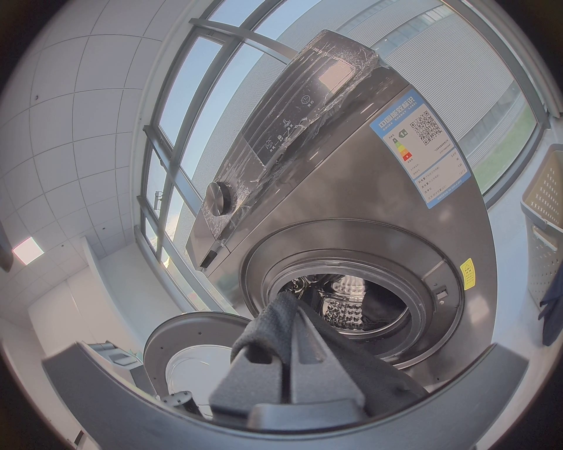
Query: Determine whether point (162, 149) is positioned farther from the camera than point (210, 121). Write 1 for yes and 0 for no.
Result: 1
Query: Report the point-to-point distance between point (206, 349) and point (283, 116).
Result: ~504 mm
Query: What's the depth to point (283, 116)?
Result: ~156 mm
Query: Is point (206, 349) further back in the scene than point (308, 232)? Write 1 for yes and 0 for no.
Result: 1
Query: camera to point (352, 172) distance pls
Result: ~152 mm
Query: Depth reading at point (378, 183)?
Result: ~143 mm
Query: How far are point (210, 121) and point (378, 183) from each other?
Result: ~1546 mm
